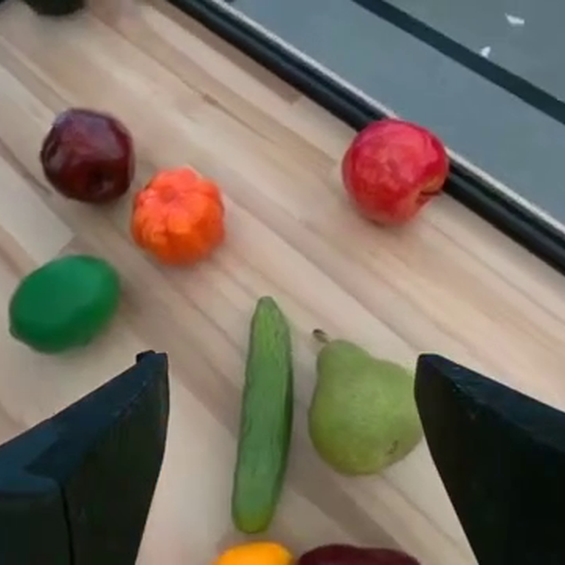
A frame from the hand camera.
- Please tell me if, in the camera image, the end effector must shift up or down to be aimed at the cucumber at pixel (267, 394).
= down
- Left/right offset of the dark red apple at pixel (87, 154) with respect to the end effector? Measure in cm.
= left by 14.3
- how far to the pear at pixel (366, 429) from gripper tips in each direction
Measure in cm.
= right by 6.0; down by 13.6; forward by 16.7
- What is the depth gap between the gripper fingertips and the cucumber at pixel (267, 394), along the approach direction only? Measure in cm. Number only.
= 21.3
- Self-check: in my camera frame, up or down to aim at the dark red apple at pixel (87, 154)?
= up
- How far forward until the jaws are level with the dark red apple at pixel (87, 154)? Measure in cm. Number only.
= 32.3
